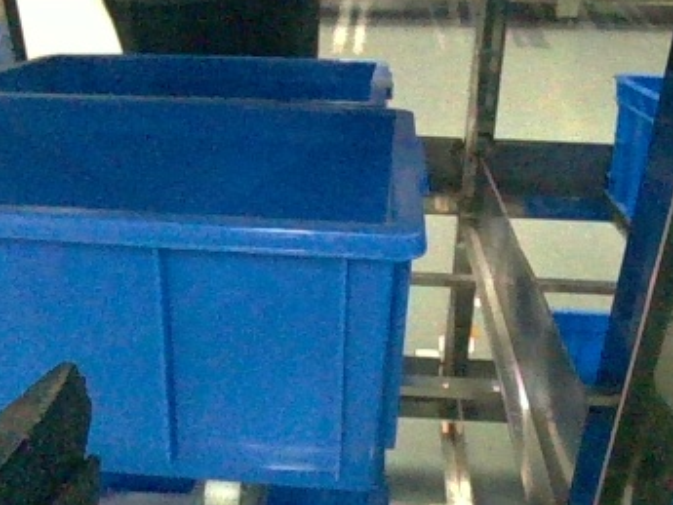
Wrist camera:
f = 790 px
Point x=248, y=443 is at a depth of 46.8 centimeters.
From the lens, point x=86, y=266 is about 42.6 centimeters away.
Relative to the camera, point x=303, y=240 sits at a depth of 40.2 centimeters.
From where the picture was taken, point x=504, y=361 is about 68.3 centimeters away.
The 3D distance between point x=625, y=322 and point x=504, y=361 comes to 34.4 centimeters.
